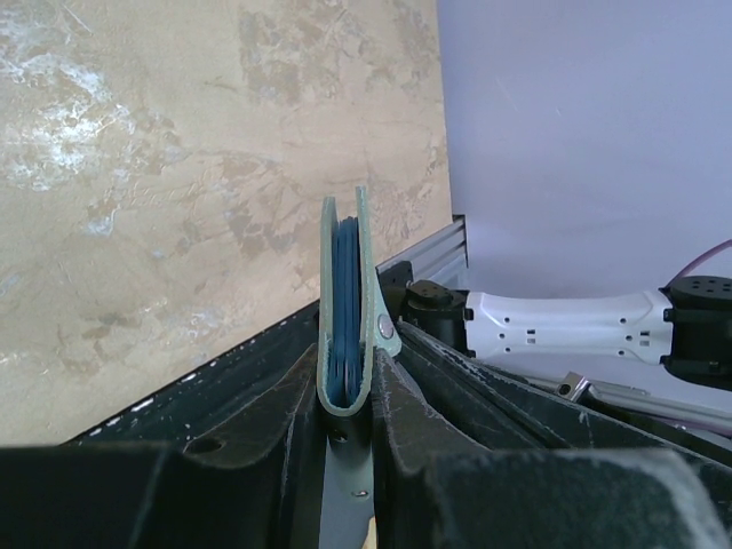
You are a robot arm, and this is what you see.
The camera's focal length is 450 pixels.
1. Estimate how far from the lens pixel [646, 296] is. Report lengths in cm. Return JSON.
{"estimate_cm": 43}
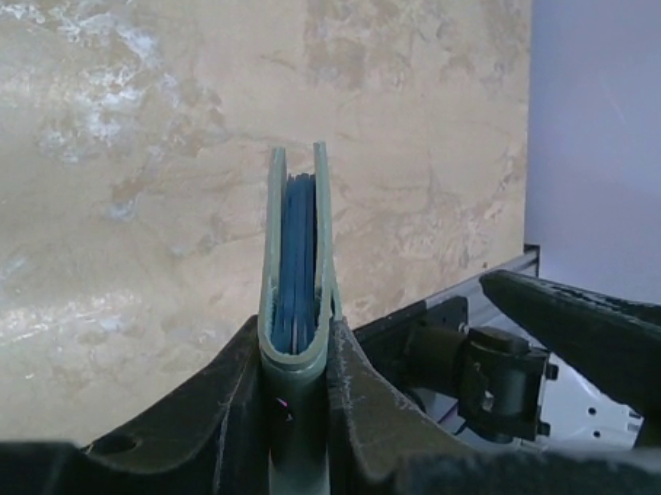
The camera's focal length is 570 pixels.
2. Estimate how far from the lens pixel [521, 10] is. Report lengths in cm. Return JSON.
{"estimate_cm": 67}
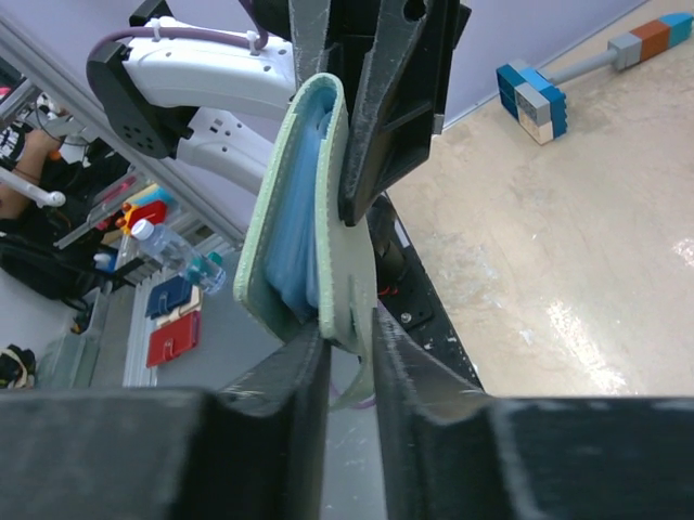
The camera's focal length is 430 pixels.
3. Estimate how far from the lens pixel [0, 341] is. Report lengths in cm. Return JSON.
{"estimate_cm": 224}
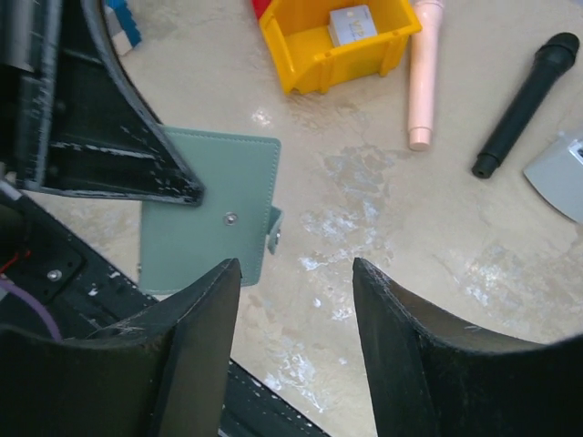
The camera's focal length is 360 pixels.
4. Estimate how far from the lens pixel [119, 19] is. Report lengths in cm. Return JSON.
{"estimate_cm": 47}
